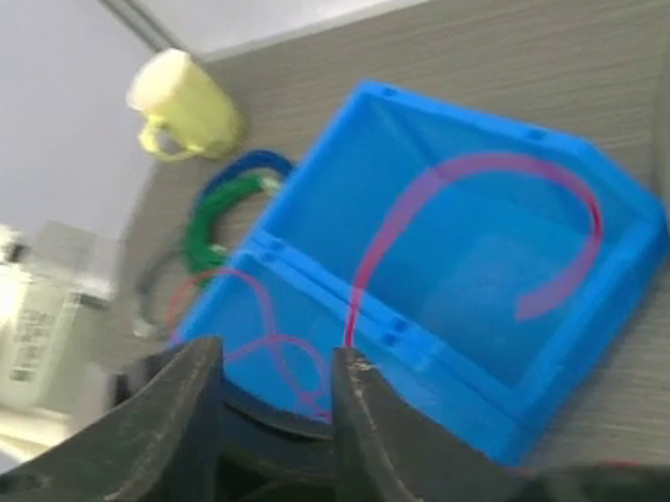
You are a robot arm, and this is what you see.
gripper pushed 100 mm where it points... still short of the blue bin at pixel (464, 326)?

Yes

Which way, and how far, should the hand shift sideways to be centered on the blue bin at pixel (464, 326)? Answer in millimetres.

right by 131

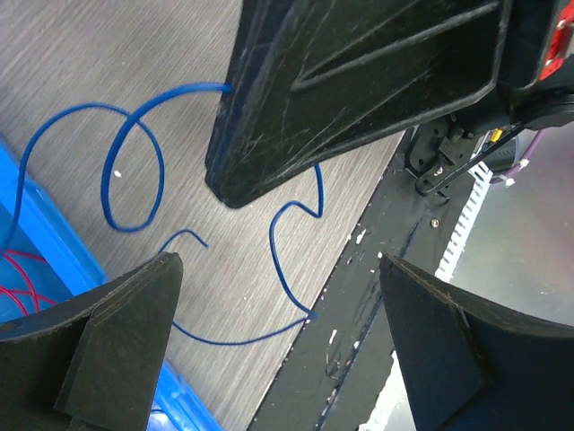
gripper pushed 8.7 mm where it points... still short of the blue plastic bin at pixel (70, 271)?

Yes

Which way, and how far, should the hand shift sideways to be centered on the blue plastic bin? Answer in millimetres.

left by 116

